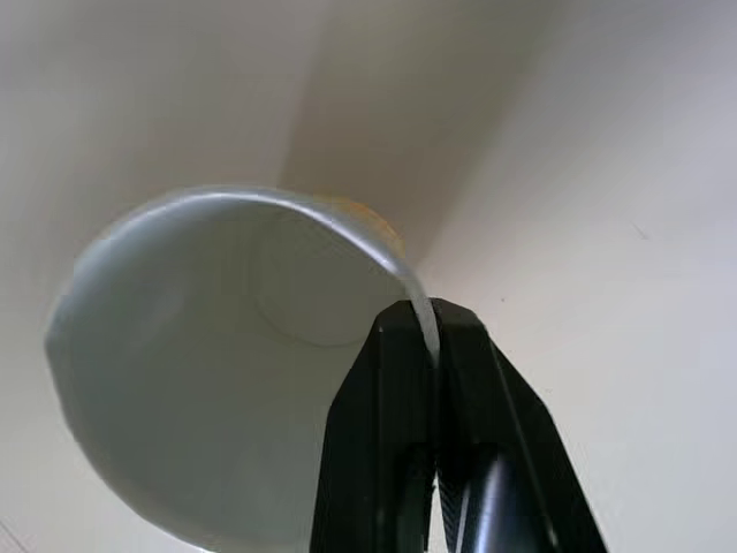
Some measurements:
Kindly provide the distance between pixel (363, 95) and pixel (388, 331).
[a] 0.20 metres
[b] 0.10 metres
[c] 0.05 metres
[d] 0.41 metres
[b]
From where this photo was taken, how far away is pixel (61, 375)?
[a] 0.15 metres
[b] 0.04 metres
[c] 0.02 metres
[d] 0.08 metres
[d]
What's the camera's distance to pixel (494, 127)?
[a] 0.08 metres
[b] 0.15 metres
[b]
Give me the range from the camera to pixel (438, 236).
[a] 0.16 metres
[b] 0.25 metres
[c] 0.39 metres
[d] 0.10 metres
[a]
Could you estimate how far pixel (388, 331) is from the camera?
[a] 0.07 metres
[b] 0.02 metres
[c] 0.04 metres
[a]
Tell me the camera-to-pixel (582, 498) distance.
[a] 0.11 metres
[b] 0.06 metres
[b]
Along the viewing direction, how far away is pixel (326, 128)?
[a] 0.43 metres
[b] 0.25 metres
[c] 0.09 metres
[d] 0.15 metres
[d]
